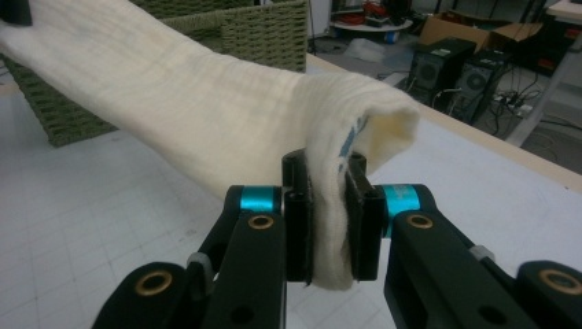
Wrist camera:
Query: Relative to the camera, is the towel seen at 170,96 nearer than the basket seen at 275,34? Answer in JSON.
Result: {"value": true}
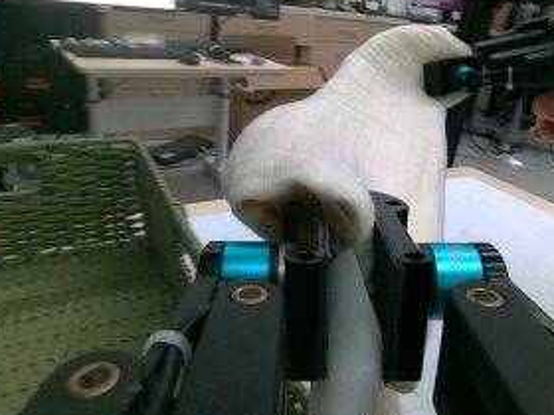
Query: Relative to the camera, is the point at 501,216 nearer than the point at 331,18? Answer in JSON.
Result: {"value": true}
